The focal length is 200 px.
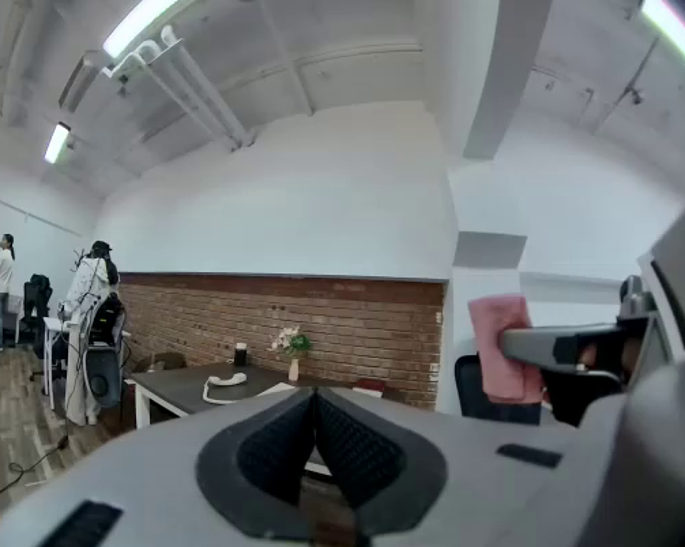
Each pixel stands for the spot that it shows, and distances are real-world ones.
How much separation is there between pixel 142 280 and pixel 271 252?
78.38 inches

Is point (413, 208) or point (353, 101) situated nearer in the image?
point (413, 208)

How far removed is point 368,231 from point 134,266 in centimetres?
268.6

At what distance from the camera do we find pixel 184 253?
1579mm

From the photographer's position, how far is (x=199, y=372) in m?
0.92

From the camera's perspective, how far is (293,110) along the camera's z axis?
1.75 meters

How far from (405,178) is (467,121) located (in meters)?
0.54

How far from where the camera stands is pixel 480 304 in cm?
18.6

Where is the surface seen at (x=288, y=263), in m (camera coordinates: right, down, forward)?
(-0.368, -0.072, 1.359)

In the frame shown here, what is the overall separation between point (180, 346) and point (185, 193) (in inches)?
64.77

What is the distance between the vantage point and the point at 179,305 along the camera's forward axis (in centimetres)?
161.2

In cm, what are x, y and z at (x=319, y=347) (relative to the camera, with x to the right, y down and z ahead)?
(-14.7, 49.7, 131.1)

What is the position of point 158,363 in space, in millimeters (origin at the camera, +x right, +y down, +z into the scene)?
(-1667, 835, 1332)

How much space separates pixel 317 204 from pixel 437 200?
0.82 meters

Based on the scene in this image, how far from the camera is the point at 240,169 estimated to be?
1.71 meters

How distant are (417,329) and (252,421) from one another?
1.32 metres

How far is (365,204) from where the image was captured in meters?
1.37

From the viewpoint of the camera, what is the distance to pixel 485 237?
99.6 centimetres

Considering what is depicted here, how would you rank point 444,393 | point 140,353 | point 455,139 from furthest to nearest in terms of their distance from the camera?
point 140,353
point 455,139
point 444,393

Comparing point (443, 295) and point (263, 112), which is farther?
point (263, 112)

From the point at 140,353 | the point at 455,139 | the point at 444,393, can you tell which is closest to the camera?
the point at 444,393

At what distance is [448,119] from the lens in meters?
1.21

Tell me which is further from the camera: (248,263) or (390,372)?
(248,263)
